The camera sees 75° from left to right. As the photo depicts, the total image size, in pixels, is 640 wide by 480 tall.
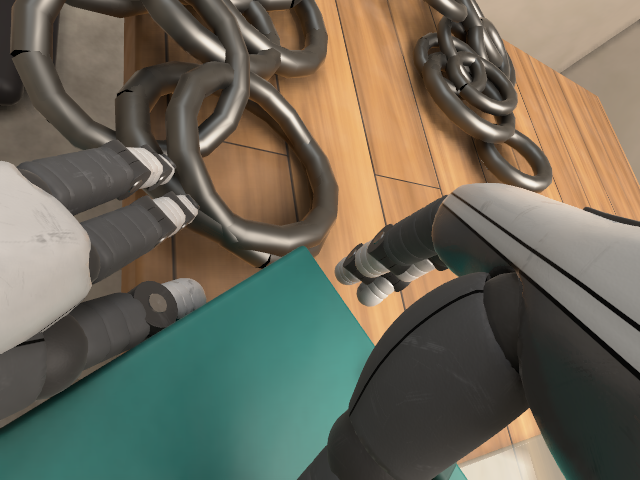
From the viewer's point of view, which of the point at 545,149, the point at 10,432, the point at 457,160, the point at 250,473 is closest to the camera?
the point at 10,432

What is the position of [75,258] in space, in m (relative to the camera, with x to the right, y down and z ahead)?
(-0.059, 0.004, 0.101)

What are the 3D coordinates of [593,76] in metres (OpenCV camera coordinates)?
(1.534, -0.917, 2.342)

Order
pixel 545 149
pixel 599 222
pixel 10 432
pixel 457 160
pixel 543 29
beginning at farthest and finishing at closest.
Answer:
pixel 543 29 > pixel 545 149 > pixel 457 160 > pixel 10 432 > pixel 599 222

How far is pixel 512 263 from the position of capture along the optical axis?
0.084 metres

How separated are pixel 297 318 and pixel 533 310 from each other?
0.100 meters

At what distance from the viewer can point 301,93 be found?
0.360 metres

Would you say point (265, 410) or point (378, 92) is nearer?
point (265, 410)

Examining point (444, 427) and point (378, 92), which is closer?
point (444, 427)

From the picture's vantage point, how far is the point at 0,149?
95.4 centimetres

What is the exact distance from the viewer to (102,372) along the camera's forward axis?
116 millimetres

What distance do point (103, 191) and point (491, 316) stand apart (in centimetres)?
12.0

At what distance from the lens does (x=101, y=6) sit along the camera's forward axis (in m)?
0.244

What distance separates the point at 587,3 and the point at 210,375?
2606mm

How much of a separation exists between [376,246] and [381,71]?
13.16 inches

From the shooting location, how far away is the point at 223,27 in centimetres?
26.1

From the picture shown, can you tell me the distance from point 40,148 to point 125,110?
0.975 metres

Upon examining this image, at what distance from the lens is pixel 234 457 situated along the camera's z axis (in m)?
0.125

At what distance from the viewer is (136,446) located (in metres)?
0.113

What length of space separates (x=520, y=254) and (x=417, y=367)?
3.0 centimetres

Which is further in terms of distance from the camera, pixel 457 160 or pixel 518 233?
pixel 457 160

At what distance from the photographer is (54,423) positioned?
0.346ft

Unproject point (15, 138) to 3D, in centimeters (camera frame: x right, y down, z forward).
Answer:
(-71.5, -23.8, 98.1)
